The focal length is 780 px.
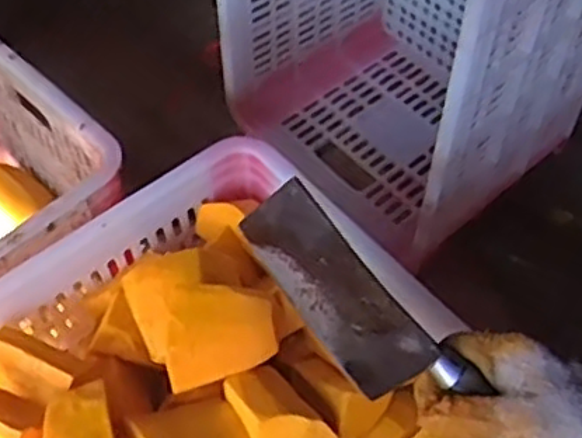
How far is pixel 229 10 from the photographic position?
0.932 m

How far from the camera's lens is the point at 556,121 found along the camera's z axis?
90.9cm

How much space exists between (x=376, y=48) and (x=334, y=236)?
655 millimetres

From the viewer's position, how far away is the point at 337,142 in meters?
1.032

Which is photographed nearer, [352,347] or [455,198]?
[352,347]

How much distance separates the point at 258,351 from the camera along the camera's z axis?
596mm

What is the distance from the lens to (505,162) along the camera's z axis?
2.880ft

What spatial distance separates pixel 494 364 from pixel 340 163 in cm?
55.5

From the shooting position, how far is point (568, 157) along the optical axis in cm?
100.2

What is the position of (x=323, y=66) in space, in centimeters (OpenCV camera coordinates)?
(4.6, -21.4, 108.2)

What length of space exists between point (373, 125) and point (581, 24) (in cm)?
32.1

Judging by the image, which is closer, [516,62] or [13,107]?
[516,62]

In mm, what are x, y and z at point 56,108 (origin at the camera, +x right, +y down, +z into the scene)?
(-216, -102, 713)

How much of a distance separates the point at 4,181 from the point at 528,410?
0.647 metres

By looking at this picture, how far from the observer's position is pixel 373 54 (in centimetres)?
110.6

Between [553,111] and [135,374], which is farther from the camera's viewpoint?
[553,111]

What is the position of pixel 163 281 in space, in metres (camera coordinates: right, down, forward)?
(-0.102, 0.048, 0.636)

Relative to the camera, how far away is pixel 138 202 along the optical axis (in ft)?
2.140

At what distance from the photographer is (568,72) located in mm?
838

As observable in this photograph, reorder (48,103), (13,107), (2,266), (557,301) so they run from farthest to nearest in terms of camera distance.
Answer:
(557,301), (13,107), (48,103), (2,266)

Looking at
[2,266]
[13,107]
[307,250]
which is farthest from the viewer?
[13,107]

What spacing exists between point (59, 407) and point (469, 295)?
514 millimetres
